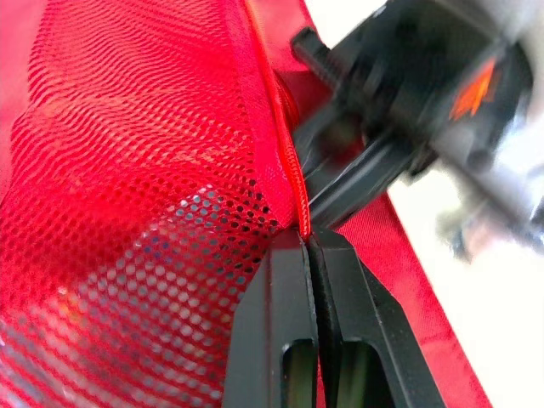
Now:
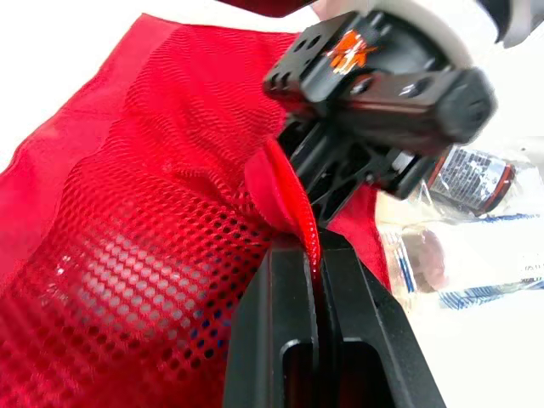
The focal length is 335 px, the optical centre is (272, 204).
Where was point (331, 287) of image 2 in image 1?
on the gripper
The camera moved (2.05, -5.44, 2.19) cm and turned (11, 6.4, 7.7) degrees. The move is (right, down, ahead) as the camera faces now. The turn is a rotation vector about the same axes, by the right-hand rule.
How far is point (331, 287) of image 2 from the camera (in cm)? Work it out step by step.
Match in image 1: it moves with the camera, so can't triangulate
Estimated depth ≈ 6.4 cm
